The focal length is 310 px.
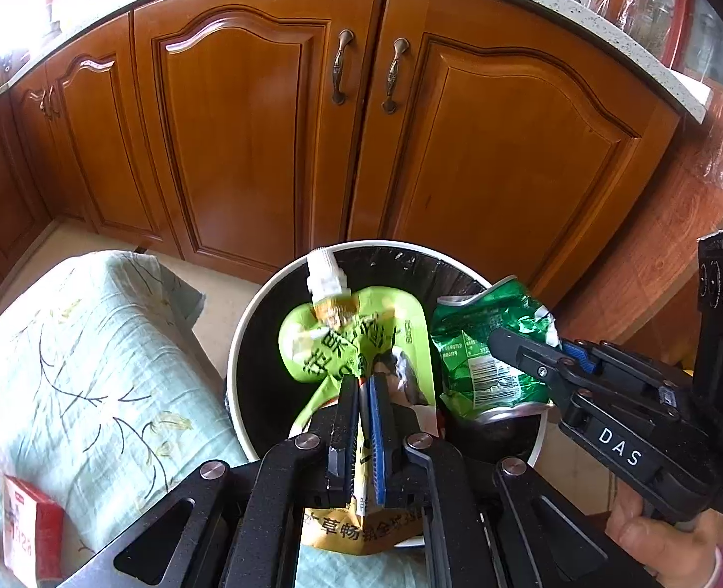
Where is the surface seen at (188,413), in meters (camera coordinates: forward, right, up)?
(0.153, -0.103, -0.070)

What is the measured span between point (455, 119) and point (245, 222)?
438 mm

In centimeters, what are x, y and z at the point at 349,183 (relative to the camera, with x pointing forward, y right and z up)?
(46.5, -1.9, 17.4)

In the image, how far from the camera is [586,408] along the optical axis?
85 mm

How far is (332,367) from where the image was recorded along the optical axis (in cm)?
13.3

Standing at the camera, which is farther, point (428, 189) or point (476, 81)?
point (428, 189)

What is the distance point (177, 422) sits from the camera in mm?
146

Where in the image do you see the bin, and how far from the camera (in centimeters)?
(255, 321), 17.3 centimeters

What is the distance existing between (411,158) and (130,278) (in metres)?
0.387

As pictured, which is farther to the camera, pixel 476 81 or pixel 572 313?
pixel 572 313

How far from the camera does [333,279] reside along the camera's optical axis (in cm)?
15.2

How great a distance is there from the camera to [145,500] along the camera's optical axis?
0.113 meters

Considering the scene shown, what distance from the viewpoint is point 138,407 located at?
14.4cm

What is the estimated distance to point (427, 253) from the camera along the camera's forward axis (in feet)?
0.739

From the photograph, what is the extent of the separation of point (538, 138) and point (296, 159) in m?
0.363

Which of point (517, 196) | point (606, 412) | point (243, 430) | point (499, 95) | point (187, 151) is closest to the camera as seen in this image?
point (606, 412)

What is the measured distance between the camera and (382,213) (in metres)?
0.495

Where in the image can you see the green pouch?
(354, 336)

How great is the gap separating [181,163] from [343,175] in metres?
0.342
